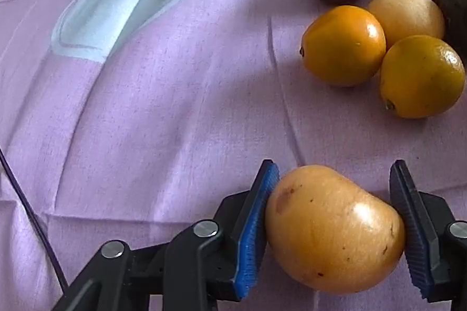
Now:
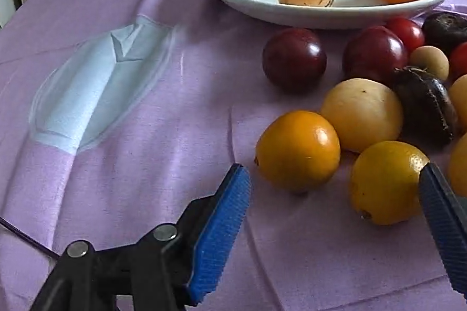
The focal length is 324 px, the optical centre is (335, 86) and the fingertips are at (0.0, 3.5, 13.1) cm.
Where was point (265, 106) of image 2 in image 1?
[305, 15]
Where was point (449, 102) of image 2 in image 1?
out of view
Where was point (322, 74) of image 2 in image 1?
out of view
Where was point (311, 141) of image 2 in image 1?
[360, 30]
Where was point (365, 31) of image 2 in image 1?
out of view
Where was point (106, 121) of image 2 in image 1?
[139, 31]
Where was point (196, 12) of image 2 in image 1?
out of view
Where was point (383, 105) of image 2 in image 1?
[428, 11]
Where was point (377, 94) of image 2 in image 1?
[422, 1]
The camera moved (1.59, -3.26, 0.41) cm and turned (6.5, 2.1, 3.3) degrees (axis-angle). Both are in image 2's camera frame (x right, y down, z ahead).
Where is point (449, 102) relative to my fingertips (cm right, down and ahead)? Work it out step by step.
Same point in image 1: out of view, so can't triangulate
Depth by eye ≈ 15.8 cm
Right of the camera ≈ 5.8 cm
Down from the camera ≈ 0.8 cm
Offset = (right, down, depth) − fingertips = (5.8, 0.8, 15.8) − (0.0, 3.5, 13.1) = (5.8, -2.7, 2.7) cm
Between the fingers? no
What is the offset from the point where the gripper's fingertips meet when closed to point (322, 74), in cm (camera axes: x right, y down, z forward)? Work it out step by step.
Same point in image 1: out of view, so can't triangulate
Depth by eye ≈ 19.9 cm
Right of the camera = (x − centre x) × depth / focal length = (322 − 335) × 19.9 / 324 = -0.8 cm
Down from the camera = (y − centre y) × depth / focal length = (74 − 86) × 19.9 / 324 = -0.7 cm
Offset = (right, down, depth) − fingertips = (-0.8, -0.7, 19.9) − (0.0, 3.5, 13.1) = (-0.8, -4.2, 6.8) cm
Between the fingers? no
